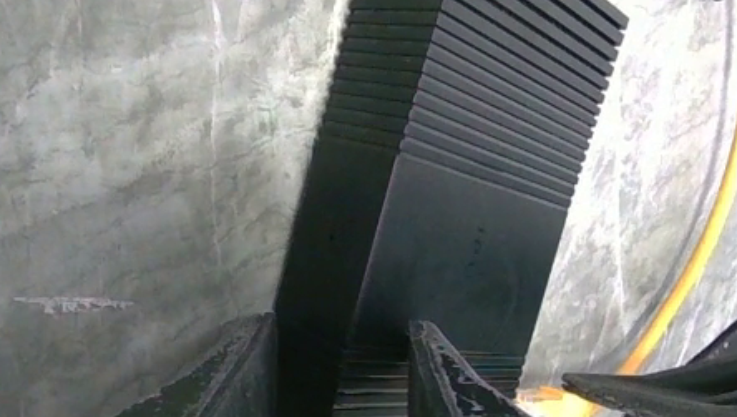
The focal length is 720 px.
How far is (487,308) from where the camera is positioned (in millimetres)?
166

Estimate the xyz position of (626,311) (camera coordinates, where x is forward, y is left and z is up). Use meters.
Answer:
(0.274, -0.100, -0.040)

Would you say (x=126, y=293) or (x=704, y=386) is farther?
(x=704, y=386)

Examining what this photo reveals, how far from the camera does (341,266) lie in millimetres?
143

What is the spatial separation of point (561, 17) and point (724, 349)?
262mm

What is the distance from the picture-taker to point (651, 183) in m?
0.267

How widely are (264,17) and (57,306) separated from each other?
0.220 ft

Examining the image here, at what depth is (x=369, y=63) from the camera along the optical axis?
0.147 m

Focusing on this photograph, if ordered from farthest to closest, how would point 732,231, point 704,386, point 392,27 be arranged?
1. point 732,231
2. point 704,386
3. point 392,27

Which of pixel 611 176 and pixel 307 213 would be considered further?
pixel 611 176

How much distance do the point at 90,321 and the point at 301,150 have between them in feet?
0.181

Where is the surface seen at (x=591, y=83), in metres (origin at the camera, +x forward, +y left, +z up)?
(0.176, -0.054, 0.030)

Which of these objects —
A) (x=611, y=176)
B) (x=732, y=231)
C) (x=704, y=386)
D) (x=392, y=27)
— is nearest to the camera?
(x=392, y=27)

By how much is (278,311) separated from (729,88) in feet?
0.757

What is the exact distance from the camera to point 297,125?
15.3 cm

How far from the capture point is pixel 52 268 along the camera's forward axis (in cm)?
12.4

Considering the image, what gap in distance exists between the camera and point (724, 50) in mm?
285

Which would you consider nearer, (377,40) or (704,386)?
(377,40)

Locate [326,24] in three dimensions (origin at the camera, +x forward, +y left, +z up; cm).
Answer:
(15.3, 0.9, 3.9)

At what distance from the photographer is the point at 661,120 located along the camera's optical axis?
0.262 m

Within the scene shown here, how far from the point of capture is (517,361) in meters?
0.180

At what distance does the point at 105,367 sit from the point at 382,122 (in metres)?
0.071
